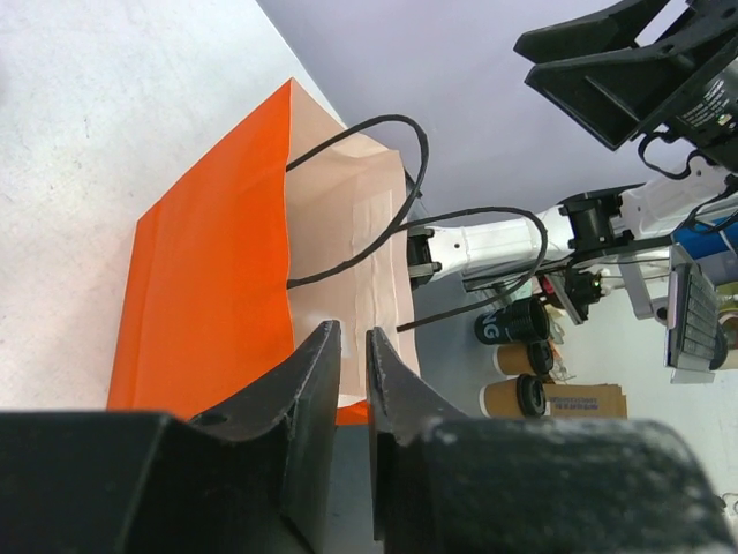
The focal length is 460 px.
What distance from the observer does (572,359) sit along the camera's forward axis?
2638 mm

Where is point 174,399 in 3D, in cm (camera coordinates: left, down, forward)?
(13.5, 8.3, 31.7)

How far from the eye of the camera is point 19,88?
41.9cm

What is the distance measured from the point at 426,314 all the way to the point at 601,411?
1713mm

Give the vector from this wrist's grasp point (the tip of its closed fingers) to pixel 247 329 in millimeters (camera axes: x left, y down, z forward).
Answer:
(66, 11, 120)

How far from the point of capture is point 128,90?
0.502 metres

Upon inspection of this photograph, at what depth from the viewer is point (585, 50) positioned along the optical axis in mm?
354

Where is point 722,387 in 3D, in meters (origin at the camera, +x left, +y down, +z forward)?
(-1.652, 0.487, 2.080)

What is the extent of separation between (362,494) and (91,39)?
0.598 metres

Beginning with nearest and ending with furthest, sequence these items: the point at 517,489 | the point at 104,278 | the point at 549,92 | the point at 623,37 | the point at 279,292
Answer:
the point at 517,489 → the point at 279,292 → the point at 549,92 → the point at 623,37 → the point at 104,278

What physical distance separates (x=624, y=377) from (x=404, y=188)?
249.3 centimetres

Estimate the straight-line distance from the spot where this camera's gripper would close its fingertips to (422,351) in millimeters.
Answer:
646

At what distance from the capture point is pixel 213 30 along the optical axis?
2.037 ft

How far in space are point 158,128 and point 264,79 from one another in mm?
217

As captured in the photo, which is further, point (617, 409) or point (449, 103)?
point (617, 409)

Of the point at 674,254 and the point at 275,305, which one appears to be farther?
the point at 674,254

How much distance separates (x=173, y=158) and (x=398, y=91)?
43.2 cm

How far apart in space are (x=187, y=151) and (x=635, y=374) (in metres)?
2.524

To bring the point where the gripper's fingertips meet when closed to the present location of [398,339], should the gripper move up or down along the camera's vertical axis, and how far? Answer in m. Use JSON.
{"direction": "down", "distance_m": 0.024}

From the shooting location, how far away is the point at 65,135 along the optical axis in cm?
43.8

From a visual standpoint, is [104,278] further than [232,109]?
No

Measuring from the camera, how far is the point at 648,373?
232.0 cm

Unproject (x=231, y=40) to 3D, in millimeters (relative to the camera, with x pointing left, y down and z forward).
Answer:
(193, -344, 642)

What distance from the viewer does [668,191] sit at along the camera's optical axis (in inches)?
19.86

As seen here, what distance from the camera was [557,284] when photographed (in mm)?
1415

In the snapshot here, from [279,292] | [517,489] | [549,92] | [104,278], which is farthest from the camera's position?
[104,278]

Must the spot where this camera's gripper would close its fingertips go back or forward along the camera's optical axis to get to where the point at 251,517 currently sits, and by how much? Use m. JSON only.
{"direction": "back", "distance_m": 0.100}
